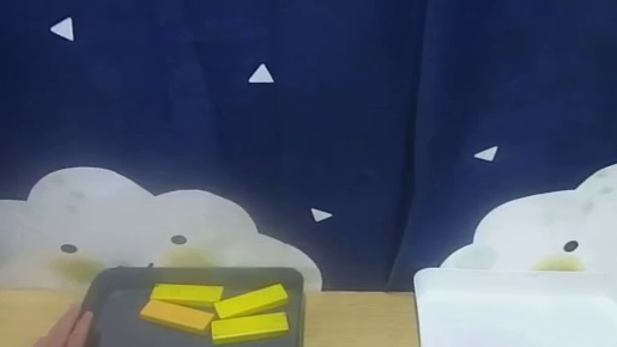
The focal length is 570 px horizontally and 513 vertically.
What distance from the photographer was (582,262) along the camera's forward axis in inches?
27.04

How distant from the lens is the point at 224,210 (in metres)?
0.67

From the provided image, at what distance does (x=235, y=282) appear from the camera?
74.6 centimetres

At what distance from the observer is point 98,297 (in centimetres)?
72.9

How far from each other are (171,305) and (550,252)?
1.537ft

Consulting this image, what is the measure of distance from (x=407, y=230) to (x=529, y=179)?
149 millimetres

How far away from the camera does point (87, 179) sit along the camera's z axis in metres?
0.62

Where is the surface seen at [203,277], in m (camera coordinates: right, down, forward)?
(-0.138, 0.152, 0.743)

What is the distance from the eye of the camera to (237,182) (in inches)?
25.43

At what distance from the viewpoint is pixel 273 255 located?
713mm

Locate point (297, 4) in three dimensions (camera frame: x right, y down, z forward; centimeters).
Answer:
(-0.9, -16.2, 51.4)

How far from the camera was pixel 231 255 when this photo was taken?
0.72 meters

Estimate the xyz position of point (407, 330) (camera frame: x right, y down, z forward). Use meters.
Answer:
(0.119, 0.208, 0.669)

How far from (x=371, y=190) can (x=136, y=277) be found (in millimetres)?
338

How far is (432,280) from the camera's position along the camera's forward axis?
696mm
